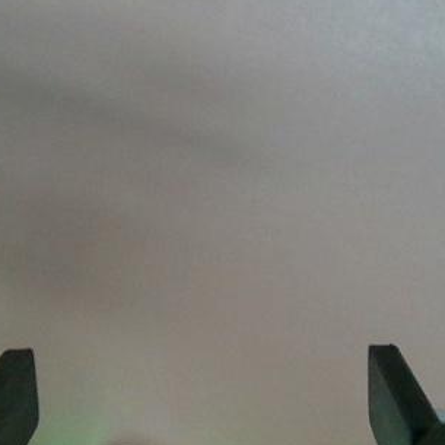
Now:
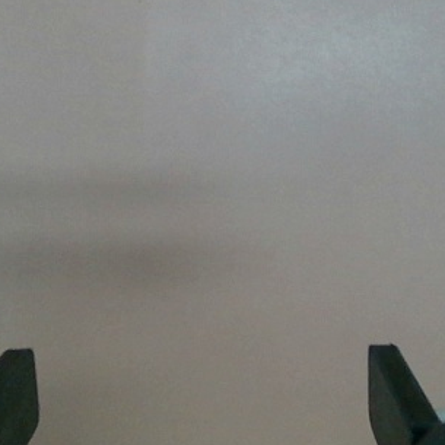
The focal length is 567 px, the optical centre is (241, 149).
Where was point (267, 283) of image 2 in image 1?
[277, 242]
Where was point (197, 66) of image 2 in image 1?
[283, 9]
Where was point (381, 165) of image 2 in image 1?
[430, 170]
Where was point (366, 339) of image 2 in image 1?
[352, 325]
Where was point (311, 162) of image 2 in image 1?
[361, 143]
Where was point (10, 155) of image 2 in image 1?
[72, 36]
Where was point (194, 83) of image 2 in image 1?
[274, 26]
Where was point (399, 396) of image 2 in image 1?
on the gripper
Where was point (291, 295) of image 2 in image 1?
[295, 261]
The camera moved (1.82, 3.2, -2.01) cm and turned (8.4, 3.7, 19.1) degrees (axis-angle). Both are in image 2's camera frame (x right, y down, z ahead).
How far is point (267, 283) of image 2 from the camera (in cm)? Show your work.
Match in image 1: (277, 242)
Lens distortion: small
Corrected for the turn = (277, 242) rotated by (-8.4, -3.7, -19.1) degrees = (285, 316)
Disparity in y = 316 - 283 = 33 px
Pixels from centre = 316 - 149 = 167 px
Depth = (focal length × move down - pixels from centre × move ahead) / disparity = (567 × 3.2 - 167 × (-2.01)) / 33 = (1814.4 - (-335.67)) / 33 = 2150.07 / 33 = 65.2 cm
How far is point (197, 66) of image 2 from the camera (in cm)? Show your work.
Match in image 1: (283, 9)
Lens distortion: small
Corrected for the turn = (283, 9) rotated by (-8.4, -3.7, -19.1) degrees = (213, 93)
Disparity in y = 93 - 66 = 27 px
Pixels from centre = 93 - 149 = -56 px
Depth = (focal length × move down - pixels from centre × move ahead) / disparity = (567 × 3.2 - (-56) × (-2.01)) / 27 = (1814.4 - 112.56) / 27 = 1701.84 / 27 = 63.0 cm
